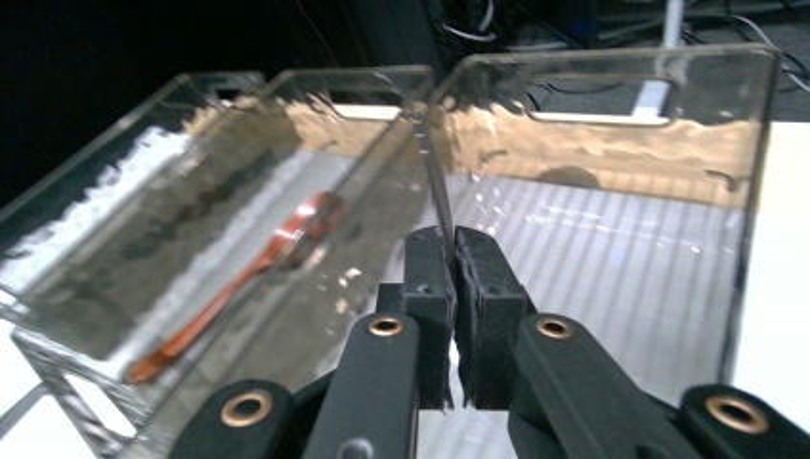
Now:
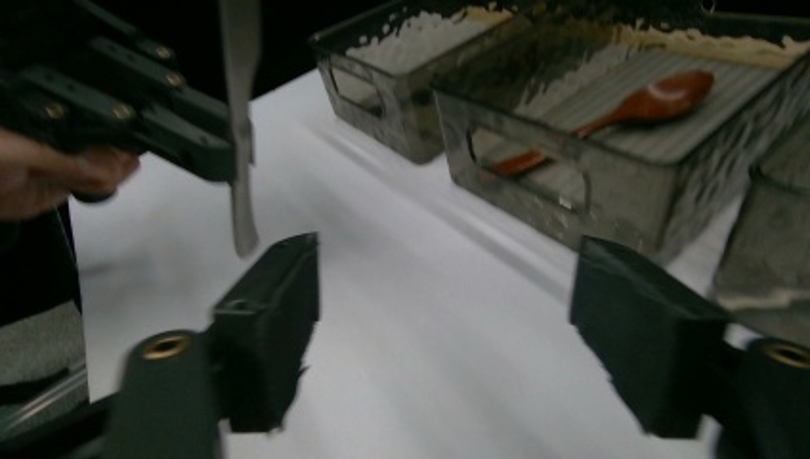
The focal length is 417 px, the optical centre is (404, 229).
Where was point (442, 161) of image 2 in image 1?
[122, 348]
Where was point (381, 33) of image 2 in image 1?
[62, 205]
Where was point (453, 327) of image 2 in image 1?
out of view
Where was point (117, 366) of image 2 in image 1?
out of view
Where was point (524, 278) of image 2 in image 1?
out of view
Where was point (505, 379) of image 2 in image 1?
out of view
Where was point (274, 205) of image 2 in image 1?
out of view
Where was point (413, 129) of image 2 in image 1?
[65, 338]
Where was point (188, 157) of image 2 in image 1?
moved
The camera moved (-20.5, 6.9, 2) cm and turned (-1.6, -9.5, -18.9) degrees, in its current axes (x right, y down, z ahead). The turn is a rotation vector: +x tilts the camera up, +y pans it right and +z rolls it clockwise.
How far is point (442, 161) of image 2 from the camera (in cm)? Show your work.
Match in image 1: (122, 348)
Lens distortion: small
Without the rotation = (122, 348) rotated by (1.6, 9.5, 18.9) degrees = (195, 248)
Parallax in x = 195 - 442 = -247 px
Pixels from centre = 195 - 404 = -209 px
Depth = (focal length · move right - pixels from centre · move ahead) / parallax = (417 · (-20.5) - (-209) · 2) / (-247) = (-8548.5 - (-418)) / (-247) = -8130.5 / (-247) = 32.9 cm
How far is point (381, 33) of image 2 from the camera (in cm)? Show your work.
Match in image 1: (62, 205)
Lens distortion: small
Without the rotation = (62, 205) rotated by (1.6, 9.5, 18.9) degrees = (187, 109)
Parallax in x = 187 - 381 = -194 px
Pixels from centre = 187 - 404 = -217 px
Depth = (focal length · move right - pixels from centre · move ahead) / parallax = (417 · (-20.5) - (-217) · 2) / (-194) = (-8548.5 - (-434)) / (-194) = -8114.5 / (-194) = 41.8 cm
